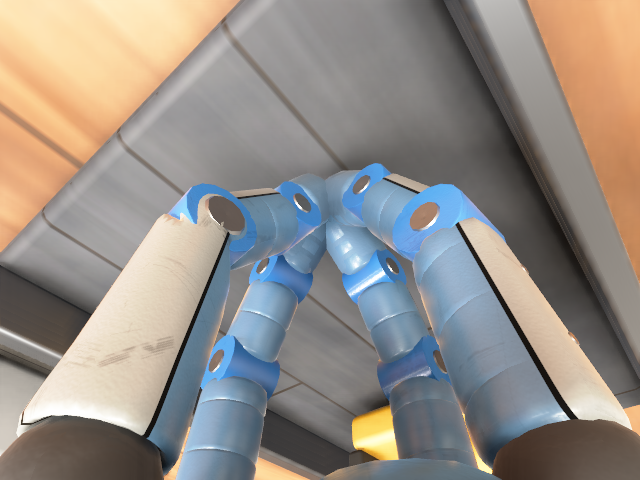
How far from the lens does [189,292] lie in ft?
0.204

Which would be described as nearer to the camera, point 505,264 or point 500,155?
point 505,264

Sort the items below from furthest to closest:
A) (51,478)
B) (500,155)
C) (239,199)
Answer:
(500,155), (239,199), (51,478)

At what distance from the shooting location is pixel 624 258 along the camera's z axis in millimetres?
144

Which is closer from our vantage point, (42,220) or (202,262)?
(202,262)

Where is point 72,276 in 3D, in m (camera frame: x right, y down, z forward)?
(-0.125, 0.018, 0.195)

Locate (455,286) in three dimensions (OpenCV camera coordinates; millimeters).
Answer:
(22, 8, 64)

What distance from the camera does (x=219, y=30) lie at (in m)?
0.125

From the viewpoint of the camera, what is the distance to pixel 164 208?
16.7 cm

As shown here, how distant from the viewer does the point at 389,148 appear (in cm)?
14.8

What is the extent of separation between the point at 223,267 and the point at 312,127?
0.283 feet

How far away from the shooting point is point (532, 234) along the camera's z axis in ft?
0.576

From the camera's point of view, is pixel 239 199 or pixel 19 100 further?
pixel 19 100

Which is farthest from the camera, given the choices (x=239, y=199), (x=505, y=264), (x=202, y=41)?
(x=202, y=41)

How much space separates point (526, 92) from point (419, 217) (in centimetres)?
5.5

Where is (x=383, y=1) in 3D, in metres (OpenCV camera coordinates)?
(0.019, -0.072, 0.117)

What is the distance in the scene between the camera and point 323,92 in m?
0.135

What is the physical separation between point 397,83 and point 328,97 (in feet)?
0.079

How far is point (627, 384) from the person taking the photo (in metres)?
0.260

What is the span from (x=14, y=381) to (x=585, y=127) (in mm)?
350

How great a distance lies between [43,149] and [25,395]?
0.181m

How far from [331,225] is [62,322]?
0.158m

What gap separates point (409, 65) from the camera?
5.06 inches
